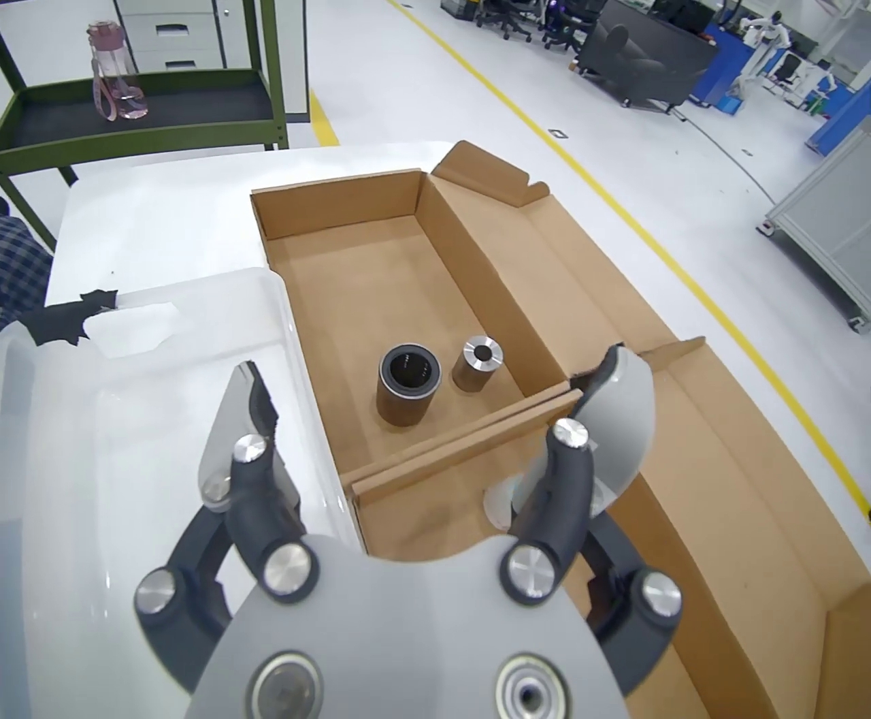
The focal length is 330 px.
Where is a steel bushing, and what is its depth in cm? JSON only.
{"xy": [480, 364], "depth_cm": 30.4}
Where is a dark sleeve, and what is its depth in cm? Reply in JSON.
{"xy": [405, 389], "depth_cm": 25.7}
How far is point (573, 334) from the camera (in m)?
0.342
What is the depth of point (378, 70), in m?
2.161
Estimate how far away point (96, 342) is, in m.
0.245
